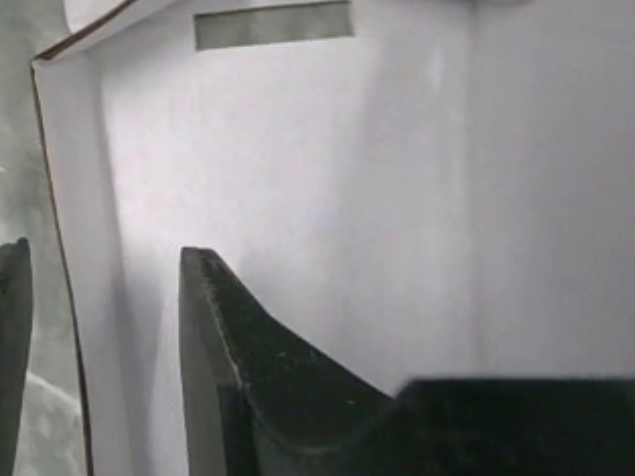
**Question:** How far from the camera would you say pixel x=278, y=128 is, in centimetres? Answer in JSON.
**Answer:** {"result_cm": 17.4}

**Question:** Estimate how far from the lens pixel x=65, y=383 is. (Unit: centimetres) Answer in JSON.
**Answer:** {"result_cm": 18.5}

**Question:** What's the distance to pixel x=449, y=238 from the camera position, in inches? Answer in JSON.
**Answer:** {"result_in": 7.2}

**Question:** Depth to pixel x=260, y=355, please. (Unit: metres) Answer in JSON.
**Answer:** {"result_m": 0.097}

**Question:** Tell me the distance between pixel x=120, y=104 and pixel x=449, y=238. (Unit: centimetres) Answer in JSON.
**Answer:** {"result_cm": 7.0}

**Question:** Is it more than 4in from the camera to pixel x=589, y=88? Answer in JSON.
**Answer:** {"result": true}

